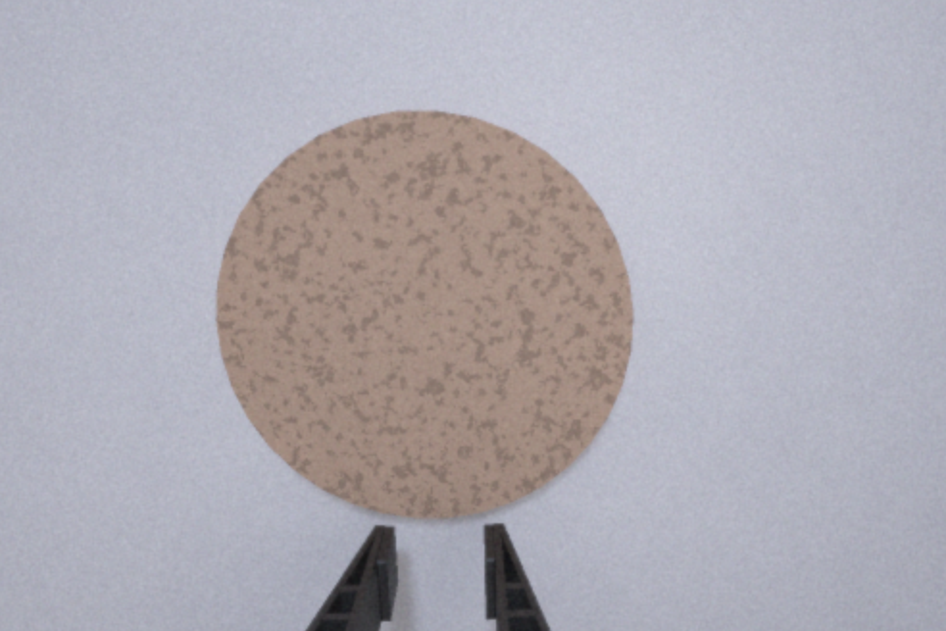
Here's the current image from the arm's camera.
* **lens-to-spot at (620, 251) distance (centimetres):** 13.4
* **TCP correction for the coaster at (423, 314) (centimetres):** left: 0.4, then up: 5.7
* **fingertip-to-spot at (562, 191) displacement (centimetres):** right: 2.8, then up: 8.5, then forward: 1.1
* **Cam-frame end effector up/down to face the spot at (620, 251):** up
